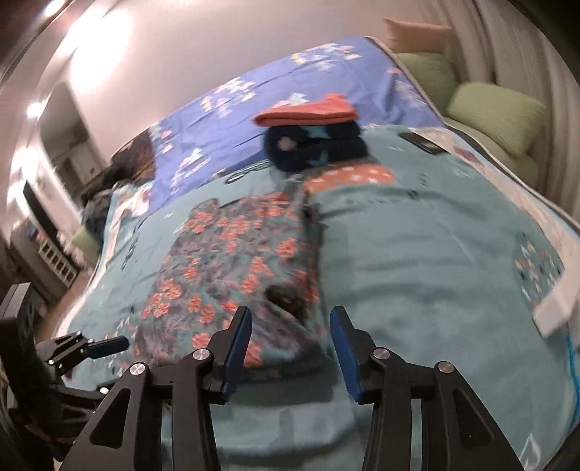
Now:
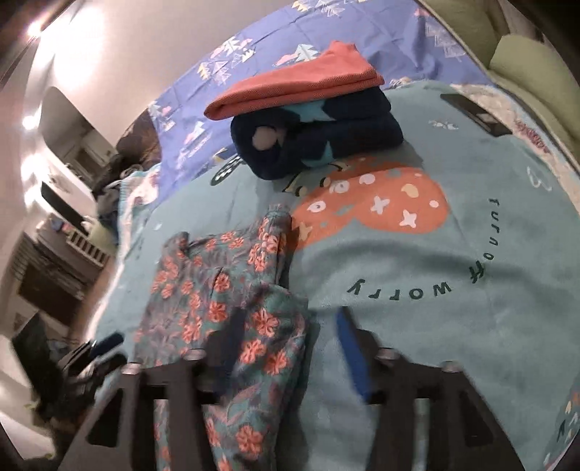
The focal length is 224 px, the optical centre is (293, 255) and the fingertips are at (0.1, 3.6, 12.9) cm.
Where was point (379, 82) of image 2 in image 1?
[358, 118]
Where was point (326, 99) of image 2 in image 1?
[326, 125]
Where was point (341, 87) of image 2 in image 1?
[336, 118]
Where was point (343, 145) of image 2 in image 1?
[333, 153]
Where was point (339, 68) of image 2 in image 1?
[335, 108]
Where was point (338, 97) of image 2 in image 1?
[333, 124]
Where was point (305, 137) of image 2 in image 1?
[310, 147]
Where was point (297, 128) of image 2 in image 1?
[304, 142]
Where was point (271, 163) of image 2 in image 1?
[287, 161]
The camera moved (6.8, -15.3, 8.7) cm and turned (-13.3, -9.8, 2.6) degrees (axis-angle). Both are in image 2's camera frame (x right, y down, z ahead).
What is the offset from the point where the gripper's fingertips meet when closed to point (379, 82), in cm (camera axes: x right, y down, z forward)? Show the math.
Same point in image 1: (358, 118)
Lens distortion: too large to triangulate
Depth by eye ~ 16.7 cm
Right of the camera ~ 8.9 cm
Down from the camera ~ -17.9 cm
From the fingertips = (right, down, depth) - fingertips = (8.9, -17.9, 16.7) - (0.1, 3.6, 12.9) = (8.8, -21.5, 3.8) cm
Is that point where the fingertips would close? no
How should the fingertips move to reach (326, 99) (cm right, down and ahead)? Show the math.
Same point in image 1: (326, 125)
Lens distortion: too large to triangulate
Depth by eye ~ 18.7 cm
Right of the camera ~ 3.4 cm
Down from the camera ~ -16.0 cm
From the fingertips = (right, down, depth) - fingertips = (3.4, -16.0, 18.7) - (0.1, 3.6, 12.9) = (3.3, -19.6, 5.8) cm
Is that point where the fingertips would close? no
